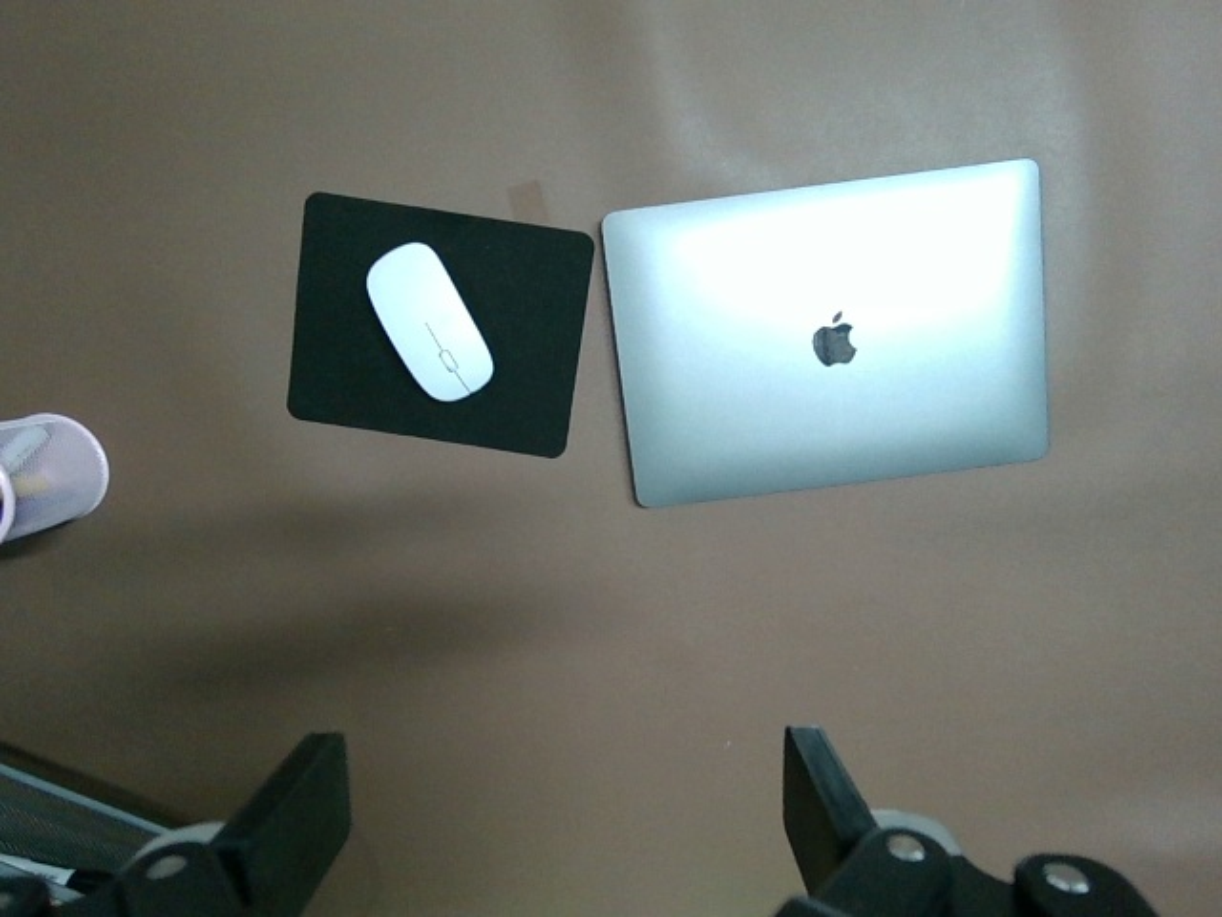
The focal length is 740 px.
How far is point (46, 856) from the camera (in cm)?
56.0
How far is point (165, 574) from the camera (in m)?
0.57
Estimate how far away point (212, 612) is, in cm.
57.1
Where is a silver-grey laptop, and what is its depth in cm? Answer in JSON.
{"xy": [825, 335], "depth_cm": 52.4}
